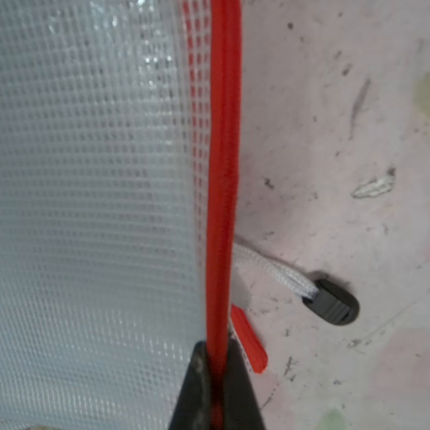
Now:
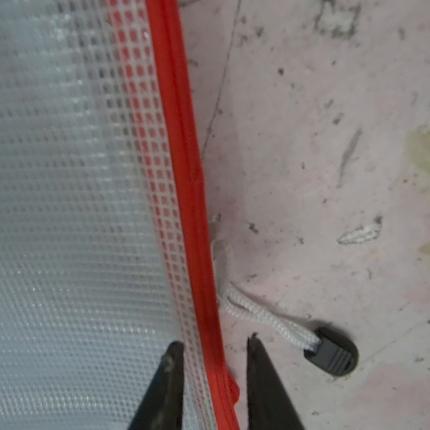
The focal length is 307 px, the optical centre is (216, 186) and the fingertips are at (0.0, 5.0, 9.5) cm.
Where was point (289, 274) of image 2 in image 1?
[305, 231]
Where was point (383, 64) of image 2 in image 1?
[388, 13]
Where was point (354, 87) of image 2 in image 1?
[361, 37]
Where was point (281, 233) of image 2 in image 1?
[295, 188]
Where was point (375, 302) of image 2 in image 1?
[393, 260]
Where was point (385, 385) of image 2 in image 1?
[408, 351]
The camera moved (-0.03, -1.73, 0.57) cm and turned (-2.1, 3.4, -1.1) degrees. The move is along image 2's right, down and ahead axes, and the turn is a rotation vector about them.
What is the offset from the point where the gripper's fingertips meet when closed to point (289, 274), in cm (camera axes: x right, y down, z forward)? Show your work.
In image 1: (305, 231)
Lens distortion: small
With the camera's turn undone = (305, 231) rotated by (2.1, -3.4, 1.1) degrees = (284, 220)
Disparity in y = 220 − 274 = -54 px
Pixels from centre = 220 − 186 = 34 px
Depth = (focal length × move down − pixels from centre × move ahead) / disparity = (307 × (-1.73) − 34 × 0.57) / (-54) = (-531.11 − 19.38) / (-54) = -550.49 / (-54) = 10.2 cm
Right of the camera ≈ 2.4 cm
Down from the camera ≈ 2.7 cm
Offset = (right, down, depth) − fingertips = (2.4, 2.7, 10.2) − (0.0, 5.0, 9.5) = (2.4, -2.3, 0.7) cm
Would closing now pinch that exact spot? no
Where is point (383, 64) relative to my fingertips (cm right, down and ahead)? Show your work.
In image 1: (388, 13)
Lens distortion: small
With the camera's turn undone = (388, 13) rotated by (2.1, -3.4, 1.1) degrees = (371, 7)
Disparity in y = 7 − 64 = -57 px
Pixels from centre = 7 − 186 = -179 px
Depth = (focal length × move down − pixels from centre × move ahead) / disparity = (307 × (-1.73) − (-179) × 0.57) / (-57) = (-531.11 − (-102.03)) / (-57) = -429.08 / (-57) = 7.5 cm
Right of the camera ≈ 4.1 cm
Down from the camera ≈ -2.8 cm
Offset = (right, down, depth) − fingertips = (4.1, -2.8, 7.5) − (0.0, 5.0, 9.5) = (4.1, -7.8, -2.0) cm
Would closing now pinch that exact spot? no
